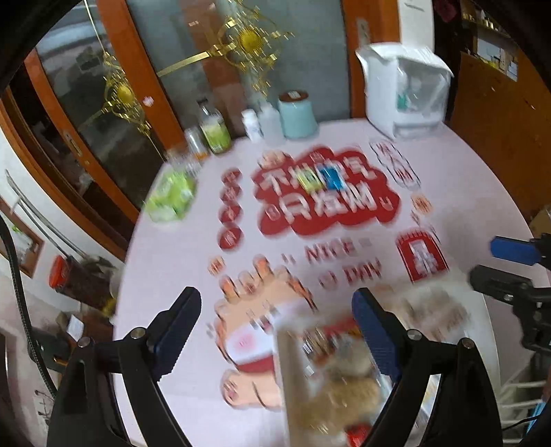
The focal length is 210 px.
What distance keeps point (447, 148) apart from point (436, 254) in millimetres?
428

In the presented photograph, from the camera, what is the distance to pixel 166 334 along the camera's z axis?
0.07m

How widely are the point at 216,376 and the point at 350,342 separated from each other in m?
0.22

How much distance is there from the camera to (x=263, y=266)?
1.260 ft

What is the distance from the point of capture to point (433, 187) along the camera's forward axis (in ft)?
1.37

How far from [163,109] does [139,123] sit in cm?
14.4

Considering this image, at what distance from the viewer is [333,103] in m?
0.64

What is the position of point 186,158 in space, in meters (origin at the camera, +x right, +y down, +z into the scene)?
(-0.279, -0.208, 0.605)

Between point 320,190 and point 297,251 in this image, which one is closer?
point 297,251

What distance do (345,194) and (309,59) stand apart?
451 millimetres

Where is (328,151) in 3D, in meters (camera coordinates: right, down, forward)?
(0.146, -0.201, 0.553)

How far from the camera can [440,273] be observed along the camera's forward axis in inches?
11.81

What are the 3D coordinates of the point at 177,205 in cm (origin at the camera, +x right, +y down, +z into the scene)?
(-24.5, -4.7, 49.3)

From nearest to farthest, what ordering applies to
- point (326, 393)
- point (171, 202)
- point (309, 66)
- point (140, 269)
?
point (326, 393) → point (140, 269) → point (171, 202) → point (309, 66)

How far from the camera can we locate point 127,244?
114.0 centimetres

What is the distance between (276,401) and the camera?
0.24m

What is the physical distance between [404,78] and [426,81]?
8.4cm

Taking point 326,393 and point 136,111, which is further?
point 136,111

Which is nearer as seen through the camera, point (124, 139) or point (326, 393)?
point (326, 393)

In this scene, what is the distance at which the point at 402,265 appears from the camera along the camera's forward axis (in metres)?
0.33

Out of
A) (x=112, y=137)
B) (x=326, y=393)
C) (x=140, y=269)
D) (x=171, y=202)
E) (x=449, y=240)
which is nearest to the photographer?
(x=326, y=393)

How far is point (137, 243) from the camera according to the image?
48.6 cm

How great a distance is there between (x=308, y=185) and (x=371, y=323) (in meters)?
0.42
